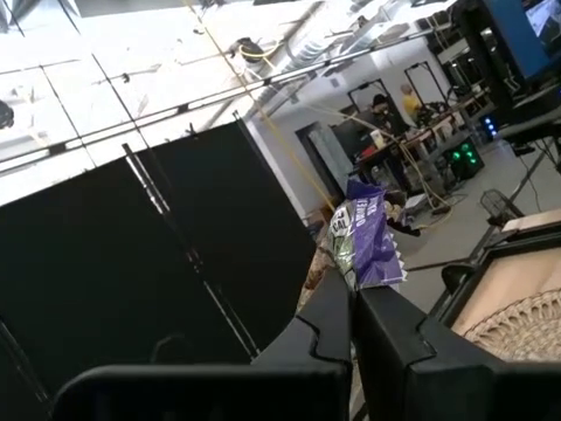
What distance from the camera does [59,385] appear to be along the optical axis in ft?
5.579

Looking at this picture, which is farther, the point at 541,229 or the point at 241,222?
the point at 241,222

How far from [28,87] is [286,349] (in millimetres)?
4249

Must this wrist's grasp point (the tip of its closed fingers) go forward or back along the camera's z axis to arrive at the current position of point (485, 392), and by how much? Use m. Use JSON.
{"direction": "back", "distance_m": 0.072}

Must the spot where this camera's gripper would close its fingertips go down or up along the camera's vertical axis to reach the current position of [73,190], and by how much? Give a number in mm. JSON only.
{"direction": "up", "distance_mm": 120}

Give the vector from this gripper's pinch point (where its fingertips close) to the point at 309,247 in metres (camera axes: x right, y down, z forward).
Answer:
(0.196, 0.251, 2.668)

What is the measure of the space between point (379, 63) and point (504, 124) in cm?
465.6

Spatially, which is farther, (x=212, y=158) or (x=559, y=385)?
(x=212, y=158)

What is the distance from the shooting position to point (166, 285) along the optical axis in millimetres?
2061

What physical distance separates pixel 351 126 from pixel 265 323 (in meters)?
3.233

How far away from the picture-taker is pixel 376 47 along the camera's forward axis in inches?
211.15

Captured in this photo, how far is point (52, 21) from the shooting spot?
2.738 metres

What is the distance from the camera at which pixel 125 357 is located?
186.7cm

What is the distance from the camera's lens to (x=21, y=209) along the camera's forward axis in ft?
5.886

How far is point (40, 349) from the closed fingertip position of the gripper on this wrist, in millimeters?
1996

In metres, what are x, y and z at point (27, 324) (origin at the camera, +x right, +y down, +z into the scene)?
(-1.091, 0.494, 1.705)

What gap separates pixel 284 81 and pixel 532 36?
176.05 inches

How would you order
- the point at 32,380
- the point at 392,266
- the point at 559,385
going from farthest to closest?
the point at 32,380
the point at 392,266
the point at 559,385

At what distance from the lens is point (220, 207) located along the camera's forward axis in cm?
239.2

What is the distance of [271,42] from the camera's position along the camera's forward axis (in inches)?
195.89

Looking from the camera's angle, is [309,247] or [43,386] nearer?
[43,386]

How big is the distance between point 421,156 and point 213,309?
3.675 meters

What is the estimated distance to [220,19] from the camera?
3.623 meters

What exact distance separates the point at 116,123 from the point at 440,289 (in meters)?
3.281

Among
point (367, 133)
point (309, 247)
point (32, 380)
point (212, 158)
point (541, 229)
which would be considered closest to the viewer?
point (541, 229)

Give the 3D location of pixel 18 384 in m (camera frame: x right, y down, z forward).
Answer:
(-1.083, 0.720, 1.632)

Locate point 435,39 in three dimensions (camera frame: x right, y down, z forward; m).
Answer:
(2.285, -2.527, 5.410)
